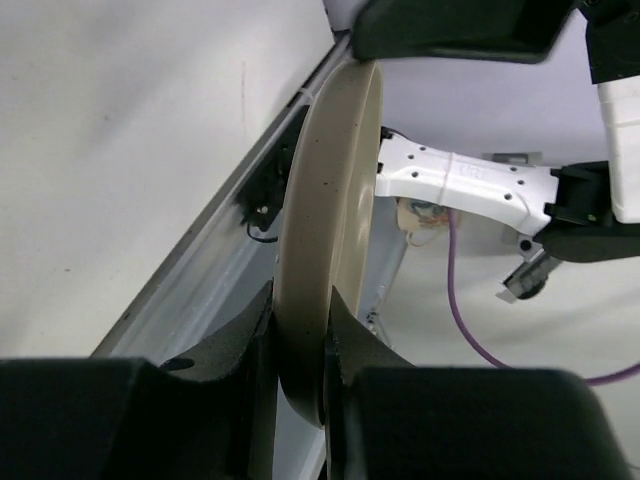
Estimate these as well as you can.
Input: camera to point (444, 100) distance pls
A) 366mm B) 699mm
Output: B)
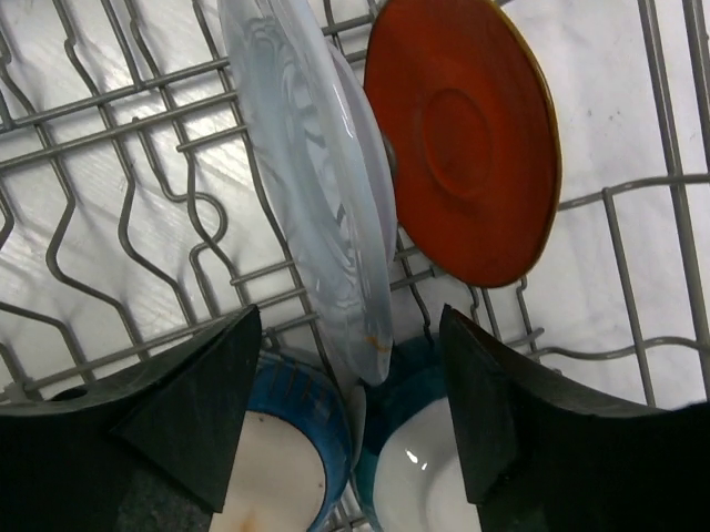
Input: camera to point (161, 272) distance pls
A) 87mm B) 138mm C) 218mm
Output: C)
